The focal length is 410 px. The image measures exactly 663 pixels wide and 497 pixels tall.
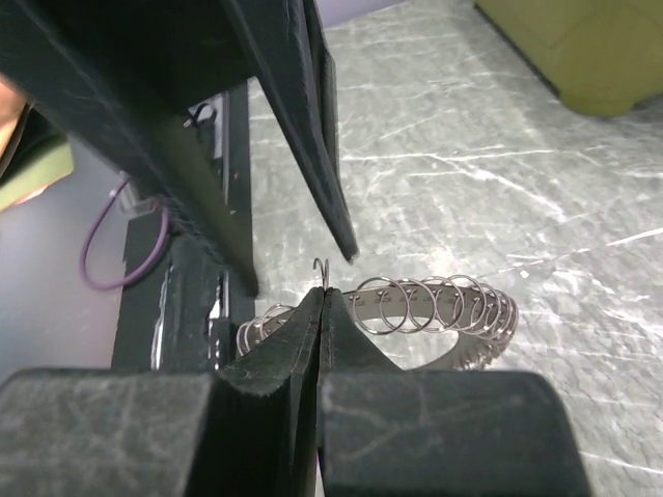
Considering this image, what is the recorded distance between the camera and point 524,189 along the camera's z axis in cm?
40.6

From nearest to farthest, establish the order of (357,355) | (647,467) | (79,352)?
(357,355)
(647,467)
(79,352)

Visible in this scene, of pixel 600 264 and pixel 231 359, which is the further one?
pixel 231 359

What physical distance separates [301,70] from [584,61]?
40.1 centimetres

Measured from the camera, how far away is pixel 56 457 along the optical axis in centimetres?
3.0

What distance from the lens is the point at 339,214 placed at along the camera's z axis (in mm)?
125

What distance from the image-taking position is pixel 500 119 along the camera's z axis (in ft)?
1.519

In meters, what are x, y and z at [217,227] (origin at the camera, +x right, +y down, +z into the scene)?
(-0.035, -0.006, 0.125)

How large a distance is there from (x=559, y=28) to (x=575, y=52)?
0.091 feet

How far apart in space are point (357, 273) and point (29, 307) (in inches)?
15.74

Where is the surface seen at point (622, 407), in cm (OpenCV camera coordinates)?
(21.0, 11.5, 28.8)

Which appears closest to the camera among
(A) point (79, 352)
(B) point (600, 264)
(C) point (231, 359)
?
(B) point (600, 264)

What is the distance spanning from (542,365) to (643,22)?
297 mm

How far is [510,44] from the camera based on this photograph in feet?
1.732

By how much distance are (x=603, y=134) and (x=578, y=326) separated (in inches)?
8.69

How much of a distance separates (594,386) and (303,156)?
30.5 centimetres

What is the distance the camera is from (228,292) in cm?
43.5

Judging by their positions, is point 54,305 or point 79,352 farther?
point 54,305

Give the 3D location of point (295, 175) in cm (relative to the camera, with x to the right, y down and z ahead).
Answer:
(-4.4, -8.9, 50.0)

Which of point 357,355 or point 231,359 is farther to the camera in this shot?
point 231,359

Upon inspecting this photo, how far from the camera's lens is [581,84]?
0.407 meters

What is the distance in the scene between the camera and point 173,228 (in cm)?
49.2

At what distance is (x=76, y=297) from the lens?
47.8cm
